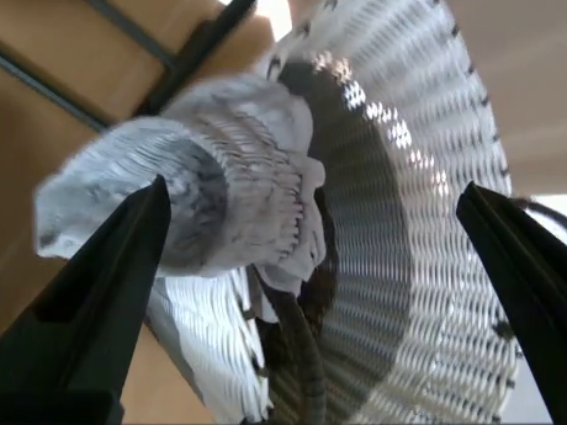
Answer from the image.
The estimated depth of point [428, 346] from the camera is 477 mm.
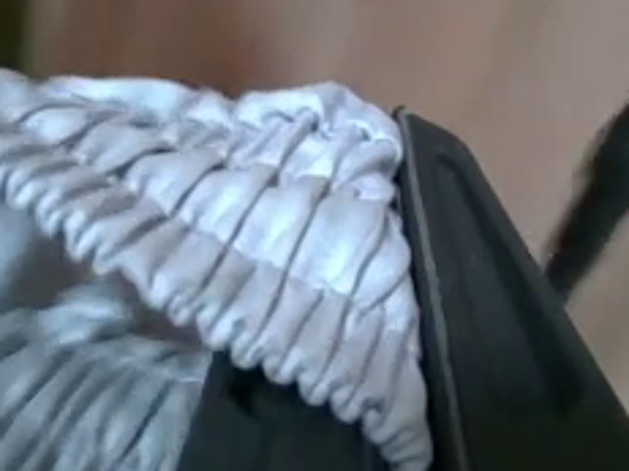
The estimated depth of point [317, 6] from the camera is 656 mm.
